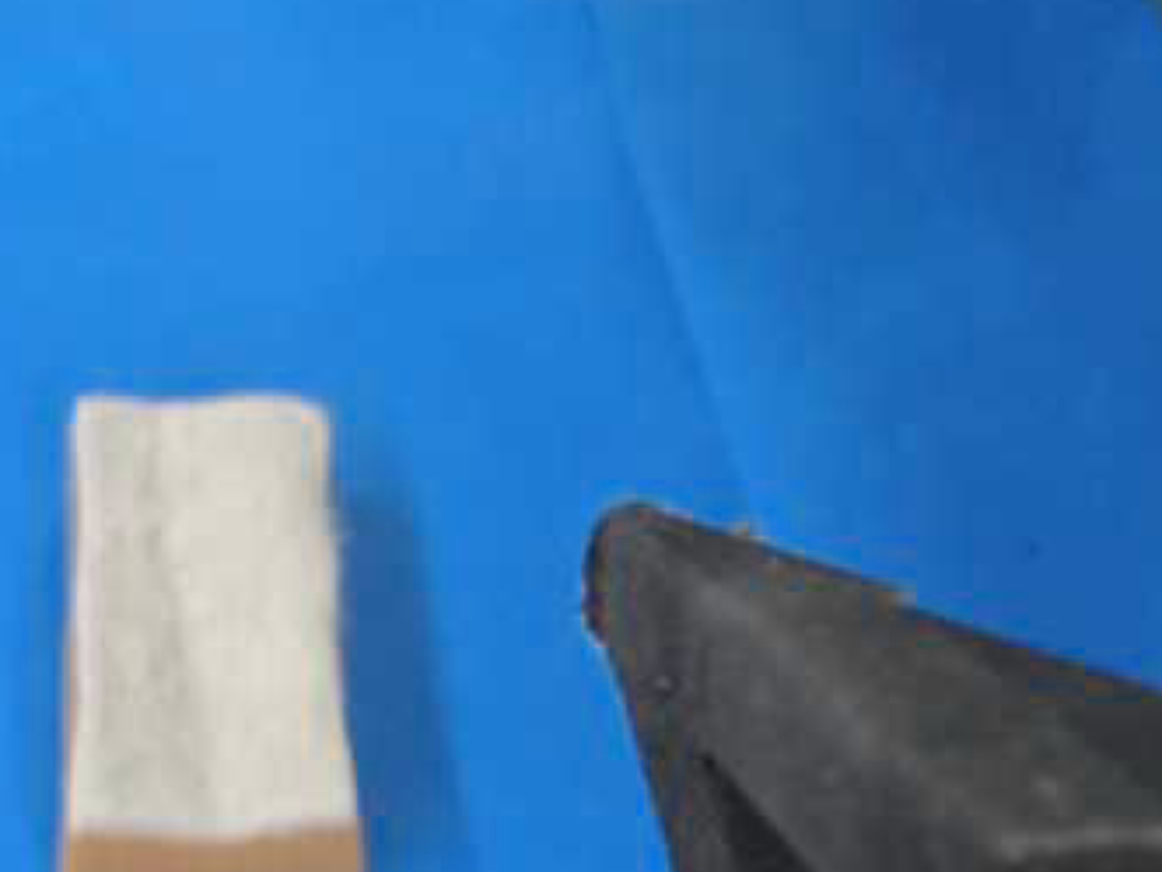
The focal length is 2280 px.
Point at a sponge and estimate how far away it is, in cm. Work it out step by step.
Position in the image: (204, 646)
Edge pixels: (64, 649), (344, 649)
Apparent size = 344 − 64 = 280 px
Physical size ≈ 5.5 cm
Depth = focal length × physical size ÷ apparent size = 2280 × 5.5 ÷ 280 = 44.8 cm
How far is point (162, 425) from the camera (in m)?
0.483
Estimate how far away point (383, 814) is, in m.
0.456
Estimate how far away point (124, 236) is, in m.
0.552
